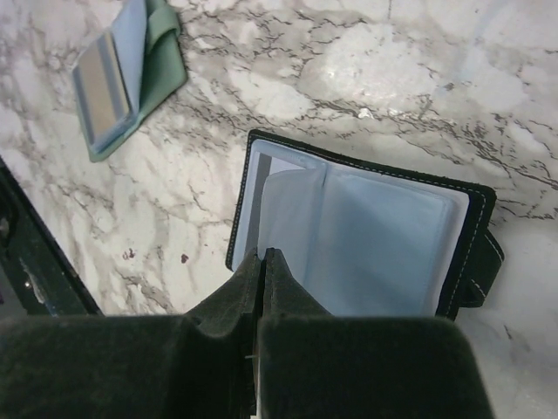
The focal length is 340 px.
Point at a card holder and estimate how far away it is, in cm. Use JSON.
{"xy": [423, 216], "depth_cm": 14.4}
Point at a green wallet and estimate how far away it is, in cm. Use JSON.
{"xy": [131, 69], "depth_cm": 29.1}
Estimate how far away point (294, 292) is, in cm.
9.5
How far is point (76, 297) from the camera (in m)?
0.412
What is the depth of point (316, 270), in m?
0.174
